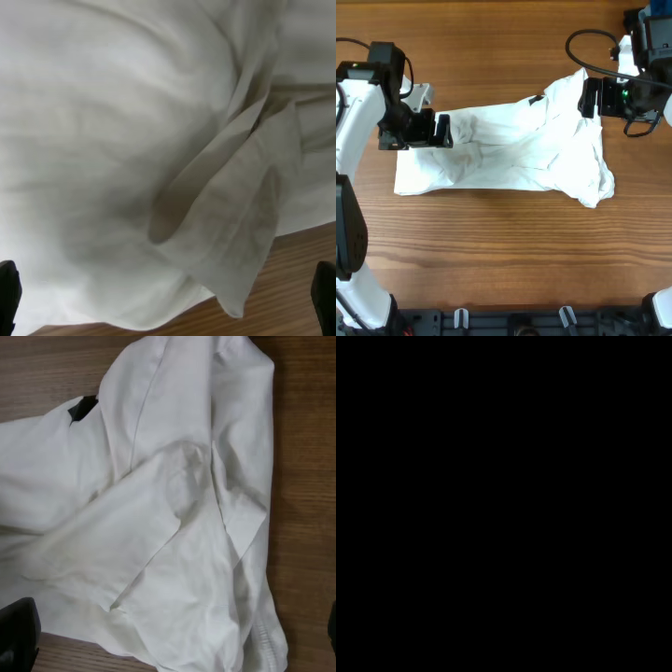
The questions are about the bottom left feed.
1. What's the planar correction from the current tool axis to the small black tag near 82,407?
8.6 cm left, then 4.1 cm up
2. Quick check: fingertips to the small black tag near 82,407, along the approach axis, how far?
Roughly 17.5 cm
